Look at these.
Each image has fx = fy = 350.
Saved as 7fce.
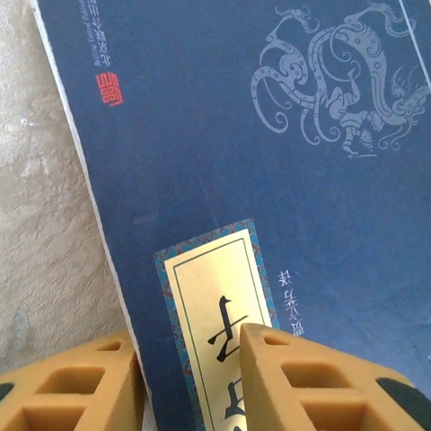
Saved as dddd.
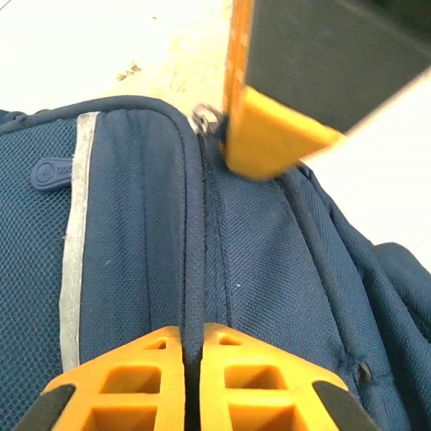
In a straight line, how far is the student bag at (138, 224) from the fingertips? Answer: About 5.3 centimeters straight-line.
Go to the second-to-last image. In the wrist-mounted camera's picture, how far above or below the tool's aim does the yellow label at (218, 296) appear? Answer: About 1.7 centimeters up.
